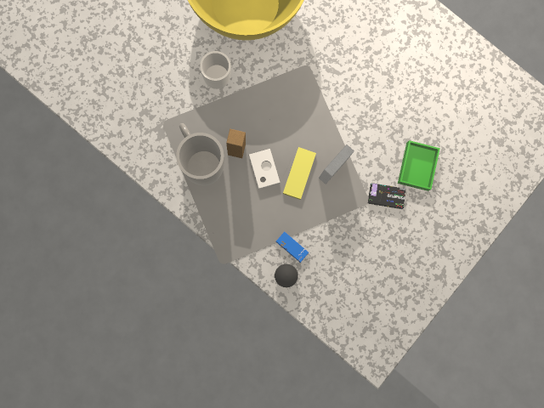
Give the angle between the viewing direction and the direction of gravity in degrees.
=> 8
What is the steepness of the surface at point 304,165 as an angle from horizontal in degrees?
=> 0
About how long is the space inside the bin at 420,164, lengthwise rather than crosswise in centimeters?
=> 7.0
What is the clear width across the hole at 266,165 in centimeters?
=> 1.8
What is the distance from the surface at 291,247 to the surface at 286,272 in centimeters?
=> 5.2
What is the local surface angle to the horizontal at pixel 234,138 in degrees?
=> 0
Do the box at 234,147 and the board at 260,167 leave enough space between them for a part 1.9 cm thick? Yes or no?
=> no
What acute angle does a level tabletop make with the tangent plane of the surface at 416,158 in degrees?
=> 0
